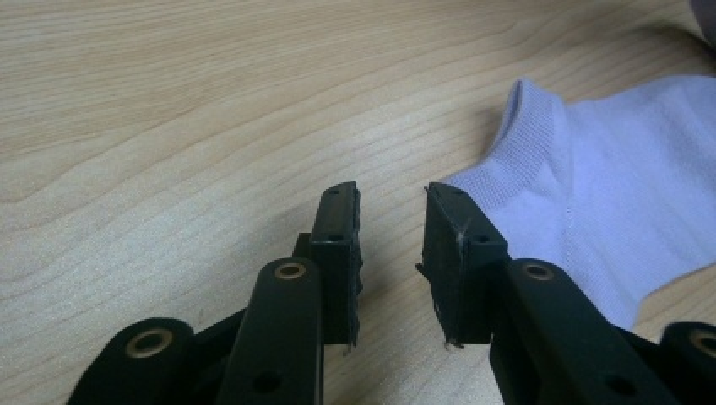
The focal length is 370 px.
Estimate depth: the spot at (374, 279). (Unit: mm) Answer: 118 mm
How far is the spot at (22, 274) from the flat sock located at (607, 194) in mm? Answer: 199 mm
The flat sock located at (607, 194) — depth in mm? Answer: 144 mm
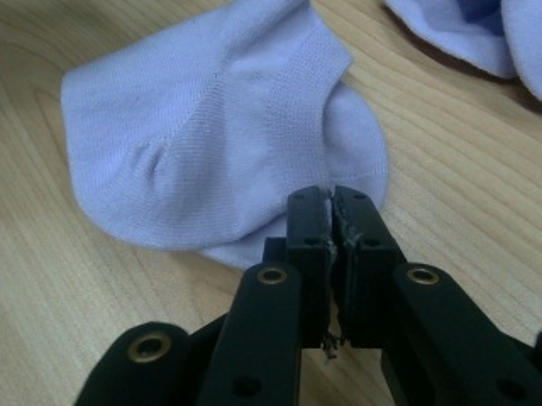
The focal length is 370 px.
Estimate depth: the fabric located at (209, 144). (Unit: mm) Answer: 103 mm
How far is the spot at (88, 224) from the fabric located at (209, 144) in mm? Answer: 52 mm
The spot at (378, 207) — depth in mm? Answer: 111 mm
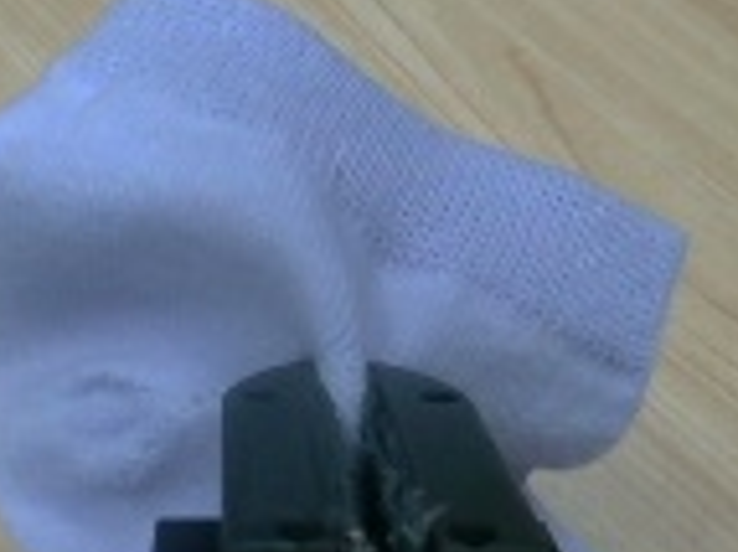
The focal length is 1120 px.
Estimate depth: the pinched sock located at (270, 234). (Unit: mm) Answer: 94 mm
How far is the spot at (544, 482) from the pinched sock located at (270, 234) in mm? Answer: 110 mm
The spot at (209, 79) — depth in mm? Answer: 99 mm
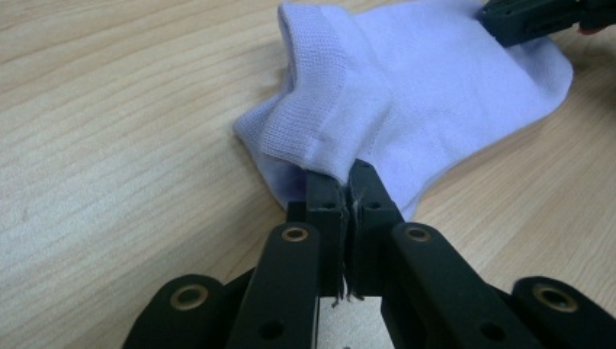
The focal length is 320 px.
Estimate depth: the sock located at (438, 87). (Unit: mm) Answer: 142 mm
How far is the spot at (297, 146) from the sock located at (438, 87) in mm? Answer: 85 mm
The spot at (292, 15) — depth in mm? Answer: 108 mm
